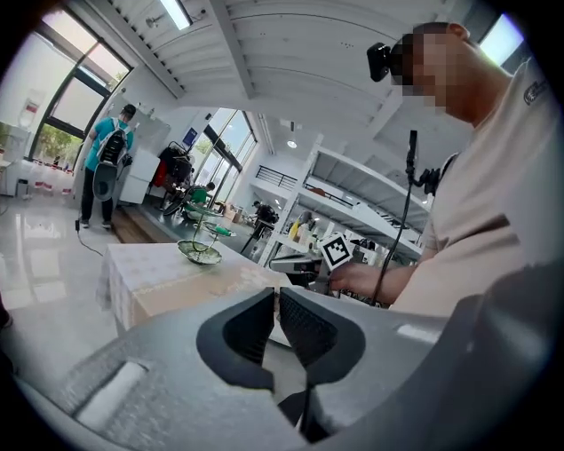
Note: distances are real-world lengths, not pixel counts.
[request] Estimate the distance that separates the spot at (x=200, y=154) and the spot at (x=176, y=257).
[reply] My estimate is 4.53 m.
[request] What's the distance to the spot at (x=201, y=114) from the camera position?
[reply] 2.62 m or so.
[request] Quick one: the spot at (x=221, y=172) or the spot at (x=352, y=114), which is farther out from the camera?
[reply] The spot at (x=221, y=172).
